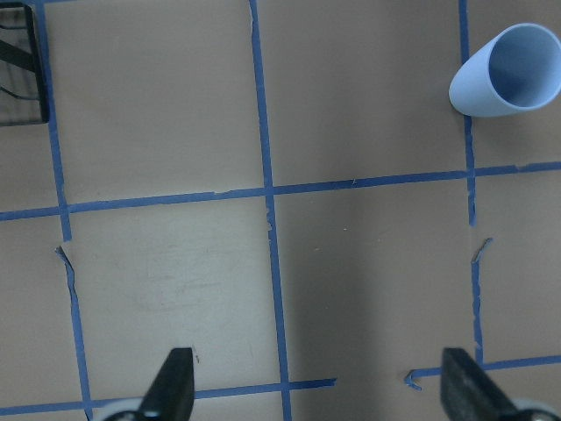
The left/right gap between the gripper fingers and the cup at <511, 76> measures 9.2 inches right.
Projected onto the approach axis, the distance from the fingertips to the cup at <511, 76> comes to 12.0 inches.
To bring the jaws onto the cup at <511, 76> vertically in the wrist view, the gripper should travel 6.8 inches up.
